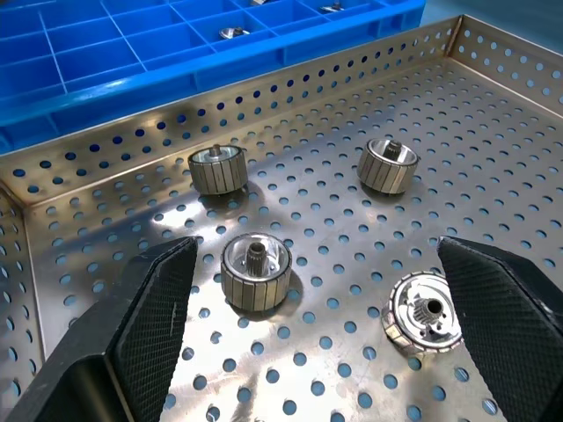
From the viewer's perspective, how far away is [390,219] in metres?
0.219

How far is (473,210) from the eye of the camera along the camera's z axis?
0.223 meters

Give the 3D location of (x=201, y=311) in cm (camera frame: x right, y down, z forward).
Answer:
(-3.9, 5.4, 18.3)

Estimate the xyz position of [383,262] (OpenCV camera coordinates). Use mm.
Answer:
(64, 30, 199)

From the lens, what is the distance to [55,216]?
0.223 meters

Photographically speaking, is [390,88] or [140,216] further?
[390,88]

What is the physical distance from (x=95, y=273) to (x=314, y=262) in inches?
4.98

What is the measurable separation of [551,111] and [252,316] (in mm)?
308

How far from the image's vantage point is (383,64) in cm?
31.3

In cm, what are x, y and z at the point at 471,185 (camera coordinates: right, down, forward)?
(13.8, -1.7, 23.7)

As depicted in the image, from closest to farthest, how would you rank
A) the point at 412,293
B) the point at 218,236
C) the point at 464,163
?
the point at 412,293 < the point at 218,236 < the point at 464,163

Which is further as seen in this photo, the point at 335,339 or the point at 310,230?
the point at 310,230

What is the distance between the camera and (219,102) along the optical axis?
24.8cm

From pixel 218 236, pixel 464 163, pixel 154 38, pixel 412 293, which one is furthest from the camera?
pixel 154 38

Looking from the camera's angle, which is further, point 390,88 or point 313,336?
point 390,88

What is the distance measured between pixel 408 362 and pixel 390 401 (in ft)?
0.068

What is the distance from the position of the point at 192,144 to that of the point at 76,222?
9.6 centimetres

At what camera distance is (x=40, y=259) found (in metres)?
0.204

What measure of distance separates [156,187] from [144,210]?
0.020 metres

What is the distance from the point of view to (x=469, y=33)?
32.5 centimetres

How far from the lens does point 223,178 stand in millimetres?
216

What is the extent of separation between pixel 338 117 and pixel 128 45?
188mm

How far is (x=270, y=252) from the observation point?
180mm
